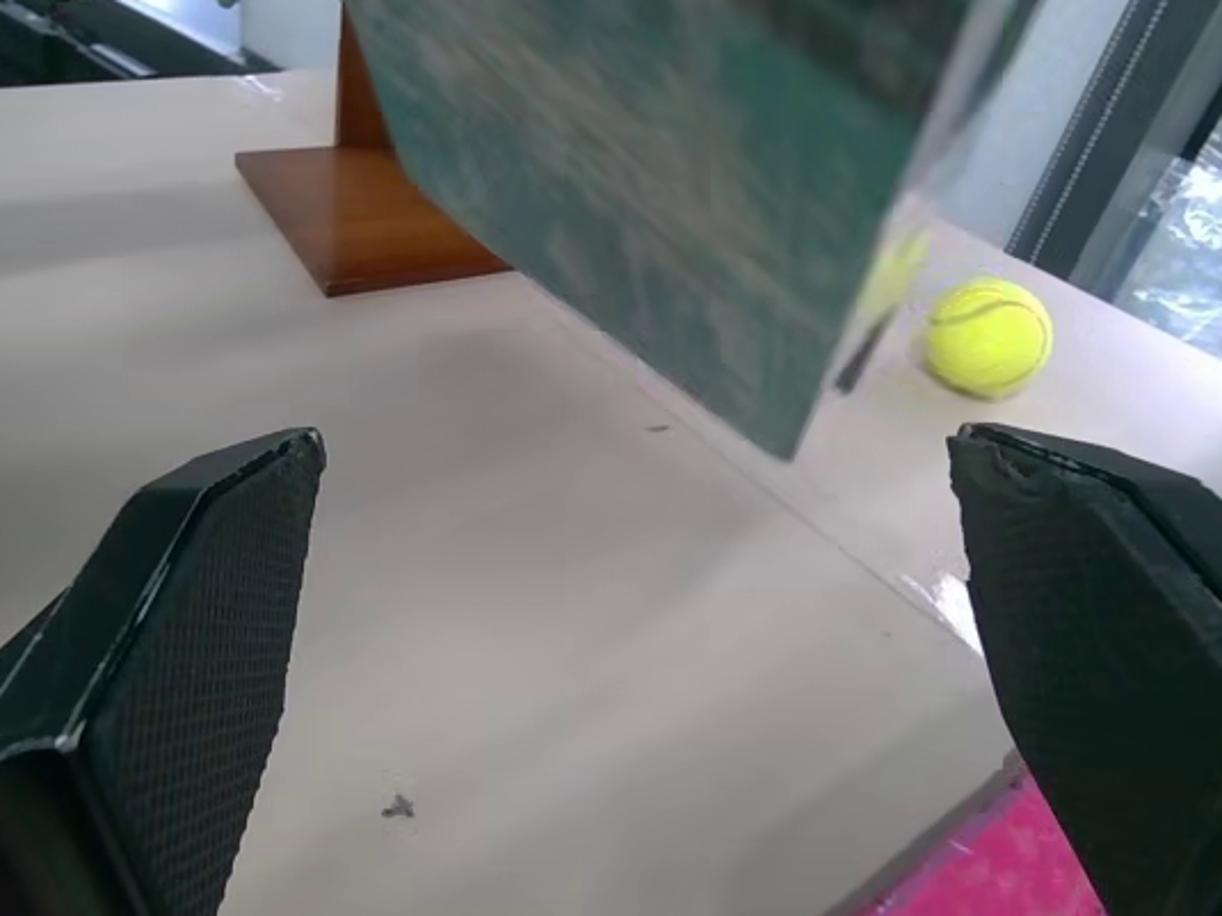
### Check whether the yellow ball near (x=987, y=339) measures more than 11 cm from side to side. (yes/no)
No.

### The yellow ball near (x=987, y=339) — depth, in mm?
That's 453 mm.

